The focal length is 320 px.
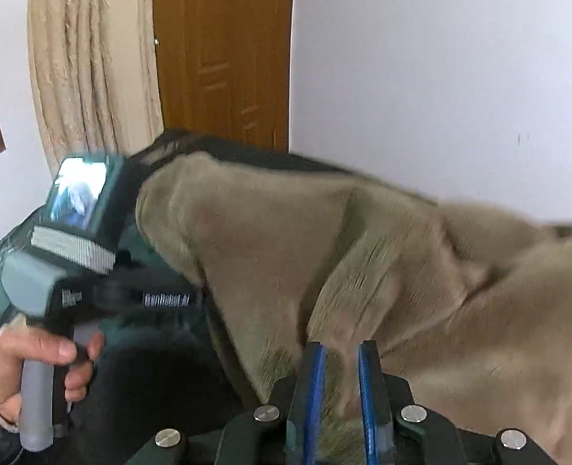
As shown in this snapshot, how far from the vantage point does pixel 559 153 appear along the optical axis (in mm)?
951

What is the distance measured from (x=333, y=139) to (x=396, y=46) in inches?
24.80

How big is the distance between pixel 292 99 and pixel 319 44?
14.75 inches

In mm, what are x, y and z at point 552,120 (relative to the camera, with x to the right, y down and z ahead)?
(1014, -484, 911)

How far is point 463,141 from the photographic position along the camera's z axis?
123.6 centimetres

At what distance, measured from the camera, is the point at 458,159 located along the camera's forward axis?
1.29 metres

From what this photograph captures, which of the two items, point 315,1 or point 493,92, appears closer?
point 493,92

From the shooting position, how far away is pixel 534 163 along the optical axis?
1050mm

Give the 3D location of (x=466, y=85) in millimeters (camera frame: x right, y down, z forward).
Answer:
(709, -633, 1105)

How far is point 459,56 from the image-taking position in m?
1.06

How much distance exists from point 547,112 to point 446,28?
53.5 cm

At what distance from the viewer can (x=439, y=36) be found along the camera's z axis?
1.07 m

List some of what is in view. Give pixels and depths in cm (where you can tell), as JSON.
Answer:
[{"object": "door", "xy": [227, 17], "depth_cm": 117.9}, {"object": "towel", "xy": [442, 275]}]

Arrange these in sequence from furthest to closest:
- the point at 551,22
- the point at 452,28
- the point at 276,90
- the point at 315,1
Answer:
the point at 276,90
the point at 315,1
the point at 452,28
the point at 551,22

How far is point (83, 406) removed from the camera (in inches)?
7.32

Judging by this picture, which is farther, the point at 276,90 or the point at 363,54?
the point at 276,90

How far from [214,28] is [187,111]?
0.38m

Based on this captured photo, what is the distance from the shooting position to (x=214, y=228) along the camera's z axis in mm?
178
